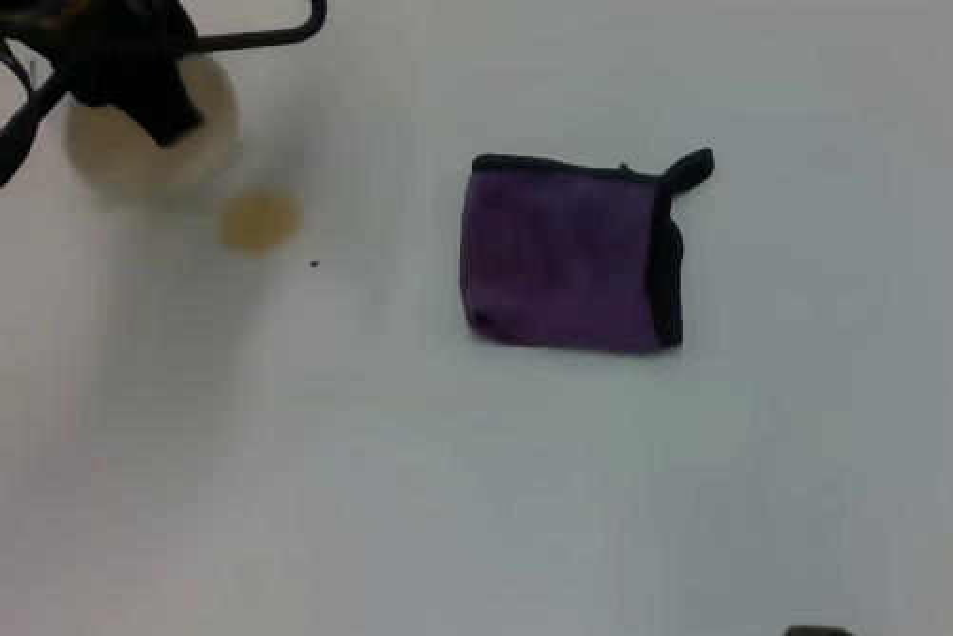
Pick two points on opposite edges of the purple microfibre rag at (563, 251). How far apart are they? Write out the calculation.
True size ≈ 10.9 cm
Endpoints: (463, 251), (681, 251)
Size in pixels = 681 − 463 = 218 px
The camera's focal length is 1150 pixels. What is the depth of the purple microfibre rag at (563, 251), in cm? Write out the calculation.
Distance = focal length × true size / size in pixels = 1150 × 10.9 / 218 = 57.5 cm
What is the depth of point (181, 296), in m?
0.579
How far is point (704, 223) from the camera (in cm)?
61.0
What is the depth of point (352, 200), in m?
0.612
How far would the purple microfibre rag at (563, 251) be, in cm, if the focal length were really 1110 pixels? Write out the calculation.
Distance = focal length × true size / size in pixels = 1110 × 10.9 / 218 = 55.5 cm
